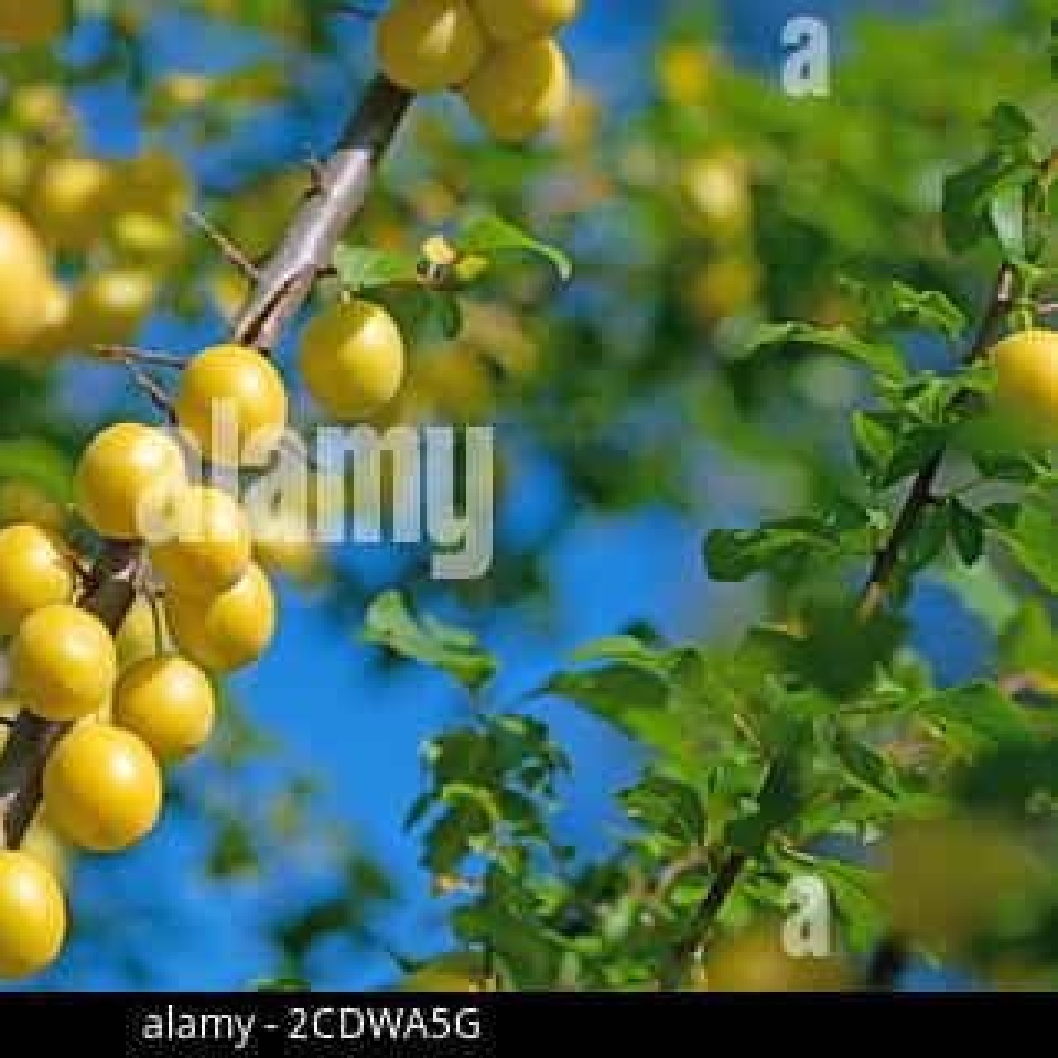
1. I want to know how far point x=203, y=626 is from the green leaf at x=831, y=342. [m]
0.153 meters or so.
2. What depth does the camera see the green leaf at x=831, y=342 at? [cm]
I'd estimate 73.9 centimeters.
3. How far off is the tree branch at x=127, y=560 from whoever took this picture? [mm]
The camera is 698 millimeters from the tree branch at x=127, y=560.
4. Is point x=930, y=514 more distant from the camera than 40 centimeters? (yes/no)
yes
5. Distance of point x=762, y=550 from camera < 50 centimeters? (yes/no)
no
